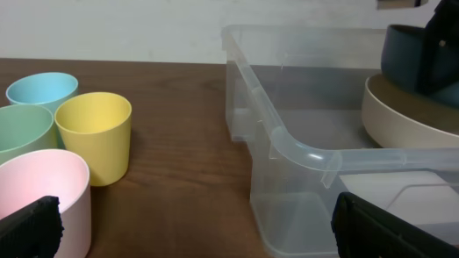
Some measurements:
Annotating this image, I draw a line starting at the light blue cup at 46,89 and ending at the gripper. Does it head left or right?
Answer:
Right
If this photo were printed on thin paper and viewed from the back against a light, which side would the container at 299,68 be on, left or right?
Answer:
Left
